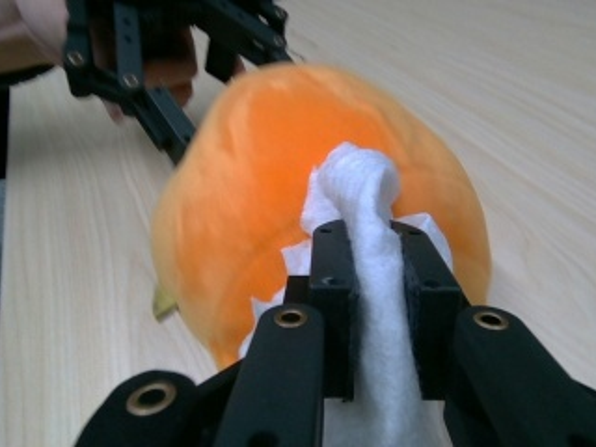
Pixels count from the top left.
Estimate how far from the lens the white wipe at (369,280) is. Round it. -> 9 centimetres.
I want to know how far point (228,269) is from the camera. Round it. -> 12 centimetres.
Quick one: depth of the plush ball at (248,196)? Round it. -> 12 centimetres.
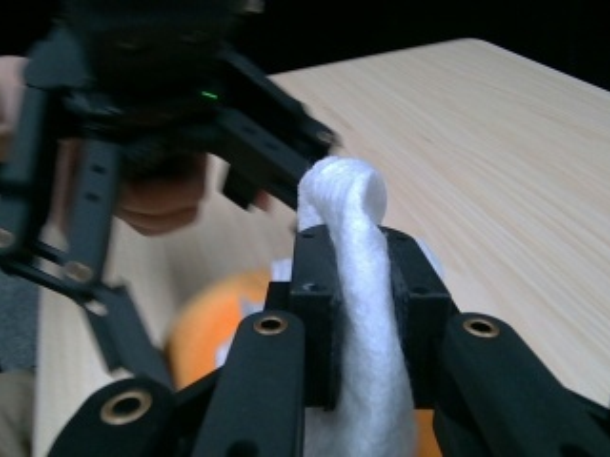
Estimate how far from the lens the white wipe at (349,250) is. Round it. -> 9 centimetres.
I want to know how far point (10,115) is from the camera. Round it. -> 25 centimetres.
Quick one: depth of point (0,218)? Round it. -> 12 centimetres.
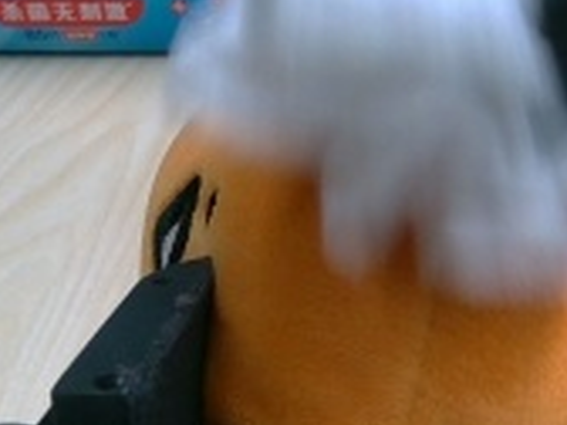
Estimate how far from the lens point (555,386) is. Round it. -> 7 centimetres.
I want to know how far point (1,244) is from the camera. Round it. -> 25 centimetres.
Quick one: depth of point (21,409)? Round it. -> 20 centimetres.
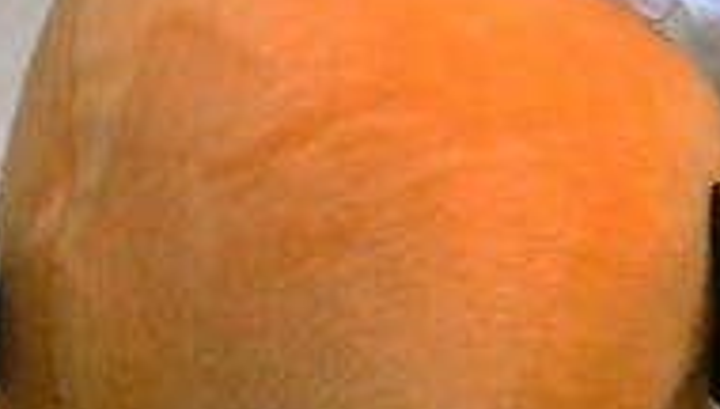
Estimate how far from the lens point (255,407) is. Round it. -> 8 centimetres.
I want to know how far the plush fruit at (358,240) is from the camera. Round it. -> 9 centimetres.
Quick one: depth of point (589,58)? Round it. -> 10 centimetres.
